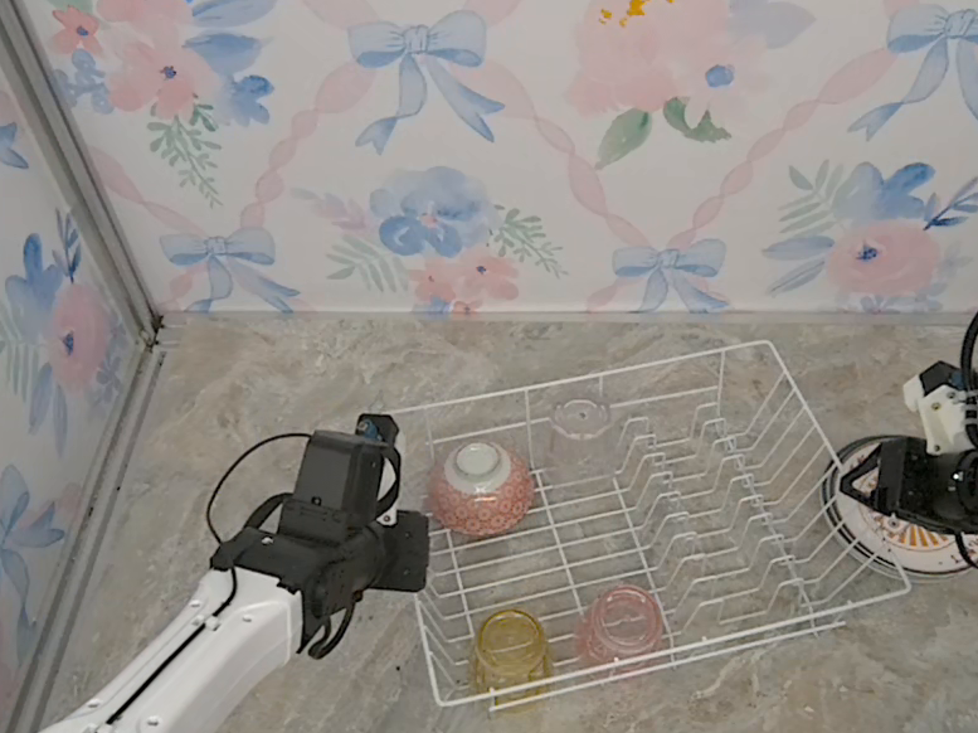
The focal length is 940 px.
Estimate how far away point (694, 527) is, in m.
1.033
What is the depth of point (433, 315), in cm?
125.6
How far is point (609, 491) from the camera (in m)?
1.041
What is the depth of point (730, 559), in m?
1.000
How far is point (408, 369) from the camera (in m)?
1.183
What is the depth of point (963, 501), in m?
0.776
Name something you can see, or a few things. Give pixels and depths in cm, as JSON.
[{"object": "clear drinking glass", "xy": [592, 435], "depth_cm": 97.4}]
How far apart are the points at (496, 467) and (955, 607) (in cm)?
49.8
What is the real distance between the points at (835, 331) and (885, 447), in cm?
41.8
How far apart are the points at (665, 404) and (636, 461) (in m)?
0.163
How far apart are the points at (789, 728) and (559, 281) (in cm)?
61.4
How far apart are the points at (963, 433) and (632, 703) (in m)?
0.394
